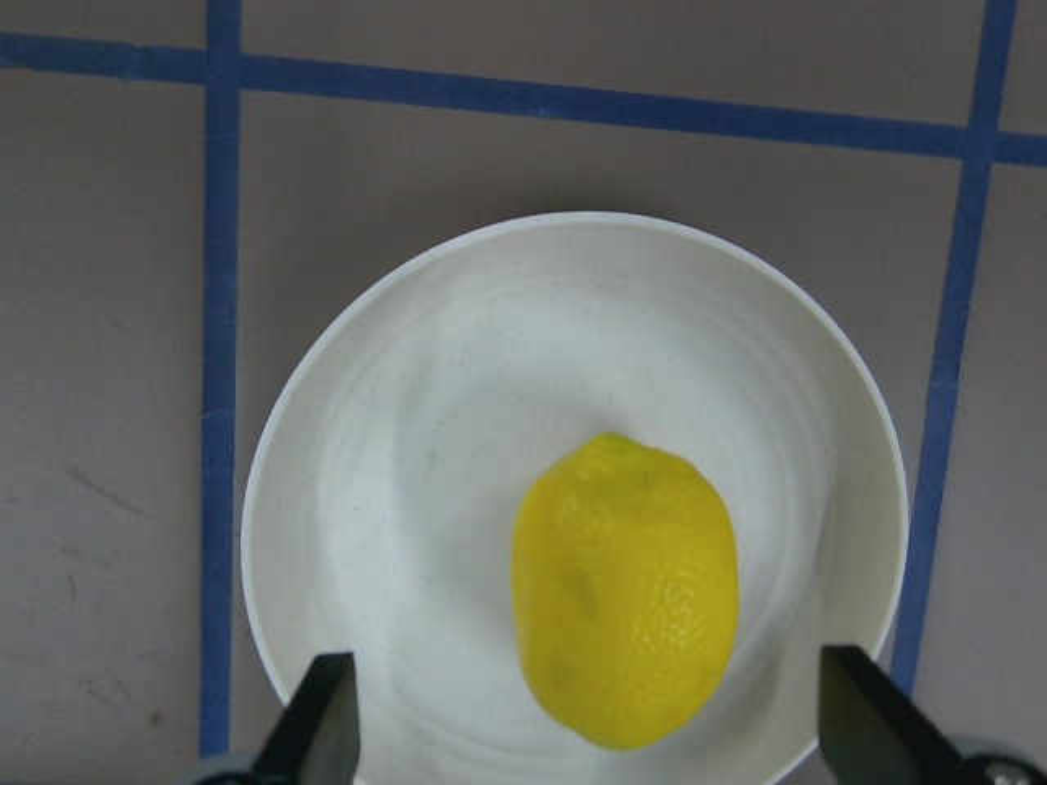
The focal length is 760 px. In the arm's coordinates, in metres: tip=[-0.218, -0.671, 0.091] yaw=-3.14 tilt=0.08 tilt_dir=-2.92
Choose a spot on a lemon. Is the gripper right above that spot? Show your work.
Lemon: pixel (624, 538)
Spot straight below the gripper: (566, 614)
Offset right in the picture ≈ 0.014 m
Offset up in the picture ≈ 0.019 m
Picture right, in the arm's axes = (cos(yaw), sin(yaw)) = (cos(-3.14), sin(-3.14)) = (-1.000, -0.002)
Picture up, in the arm's axes = (-sin(yaw), cos(yaw)) = (0.002, -1.000)
Move = offset right × picture right + offset up × picture up = 0.014 × (-1.000, -0.002) + 0.019 × (0.002, -1.000) = (-0.014, -0.019) m
Target = tip + move = (-0.218, -0.671) + (-0.014, -0.019) = (-0.232, -0.690) m
Distance to move = √((-0.014)² + (-0.019)²) = 0.024 m
Lined up (within 0.02 m)? 0.024 ≥ 0.02, so no
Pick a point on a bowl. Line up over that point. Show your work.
Bowl: pixel (540, 334)
Spot straight below the gripper: (566, 614)
Offset right in the picture ≈ -0.001 m
Offset up in the picture ≈ 0.068 m
Picture right, in the arm's axes = (cos(yaw), sin(yaw)) = (cos(-3.14), sin(-3.14)) = (-1.000, -0.002)
Picture up, in the arm's axes = (-sin(yaw), cos(yaw)) = (0.002, -1.000)
Move = offset right × picture right + offset up × picture up = -0.001 × (-1.000, -0.002) + 0.068 × (0.002, -1.000) = (0.001, -0.068) m
Target = tip + move = (-0.218, -0.671) + (0.001, -0.068) = (-0.217, -0.739) m
Distance to move = √(0.001² + (-0.068)²) = 0.068 m
Lined up before the move (within 0.02 m)? 0.068 ≥ 0.02, so no
